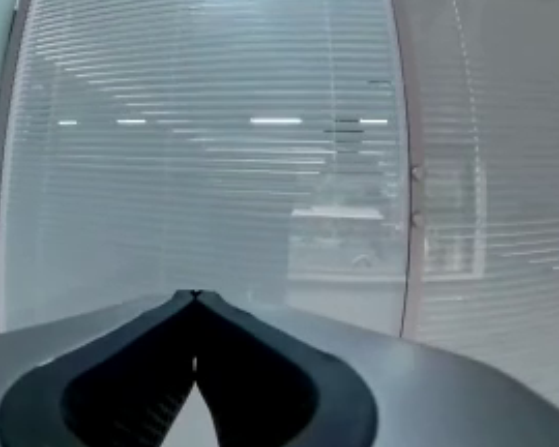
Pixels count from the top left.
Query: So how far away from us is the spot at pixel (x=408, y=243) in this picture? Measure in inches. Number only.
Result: 25.6
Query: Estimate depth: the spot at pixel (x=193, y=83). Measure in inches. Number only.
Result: 24.7
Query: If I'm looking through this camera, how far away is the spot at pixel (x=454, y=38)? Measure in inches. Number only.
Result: 24.1
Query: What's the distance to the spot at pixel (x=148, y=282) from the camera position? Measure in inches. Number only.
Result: 26.3
